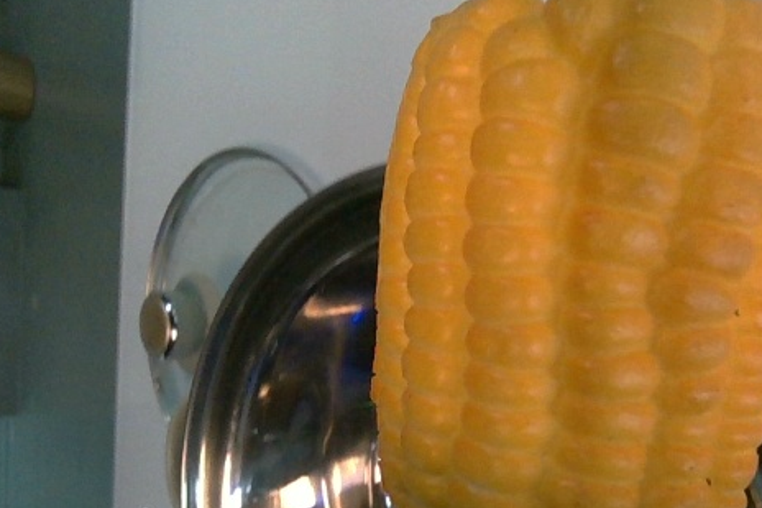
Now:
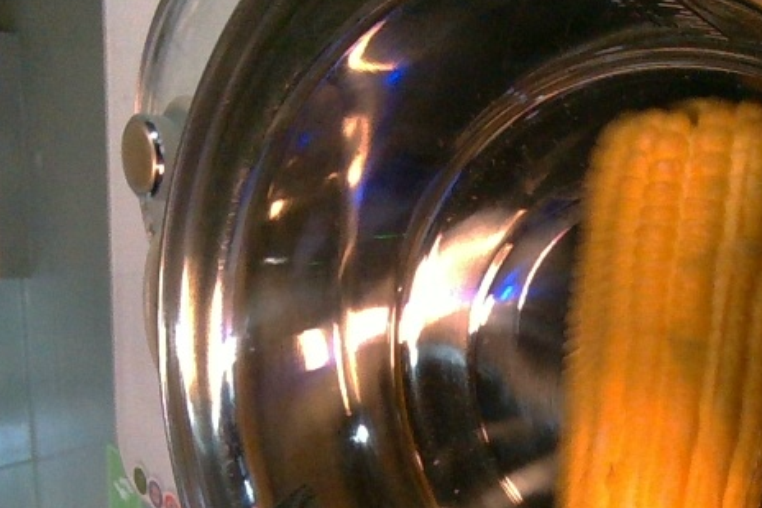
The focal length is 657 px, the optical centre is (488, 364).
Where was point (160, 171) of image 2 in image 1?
[173, 337]
